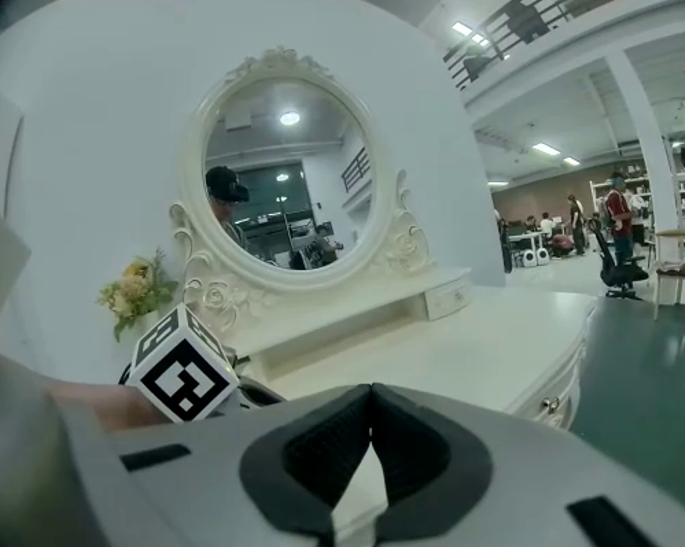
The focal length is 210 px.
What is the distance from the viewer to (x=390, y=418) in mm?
77

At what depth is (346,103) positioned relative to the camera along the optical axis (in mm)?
527

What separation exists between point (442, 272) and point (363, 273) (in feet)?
0.77

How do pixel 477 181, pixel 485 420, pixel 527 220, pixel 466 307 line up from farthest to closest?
pixel 527 220 > pixel 477 181 > pixel 466 307 > pixel 485 420

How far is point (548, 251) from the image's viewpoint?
2.89 metres

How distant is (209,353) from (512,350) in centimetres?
38.2

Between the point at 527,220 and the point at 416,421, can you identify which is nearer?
the point at 416,421

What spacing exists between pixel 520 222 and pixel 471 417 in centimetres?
480.7

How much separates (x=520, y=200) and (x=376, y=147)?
14.663ft

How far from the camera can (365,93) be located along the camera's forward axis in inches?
22.16

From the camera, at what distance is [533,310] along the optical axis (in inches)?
12.75

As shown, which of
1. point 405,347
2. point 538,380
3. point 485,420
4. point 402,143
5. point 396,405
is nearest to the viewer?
point 485,420

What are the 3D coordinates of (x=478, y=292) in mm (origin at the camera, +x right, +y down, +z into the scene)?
(405, 55, 536)

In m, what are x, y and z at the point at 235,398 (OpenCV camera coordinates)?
(-0.107, 0.118, 0.174)

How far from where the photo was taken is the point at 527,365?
0.650ft

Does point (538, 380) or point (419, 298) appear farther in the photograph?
point (419, 298)

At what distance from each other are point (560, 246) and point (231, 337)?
4904mm

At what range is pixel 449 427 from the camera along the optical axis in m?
0.06

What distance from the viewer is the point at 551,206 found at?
8.690 ft

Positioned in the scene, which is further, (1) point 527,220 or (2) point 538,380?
(1) point 527,220

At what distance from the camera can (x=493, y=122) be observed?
7.346 feet

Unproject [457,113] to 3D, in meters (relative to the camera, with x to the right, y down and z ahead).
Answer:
(0.482, -0.726, 0.702)

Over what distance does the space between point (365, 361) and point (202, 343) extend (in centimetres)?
29.5
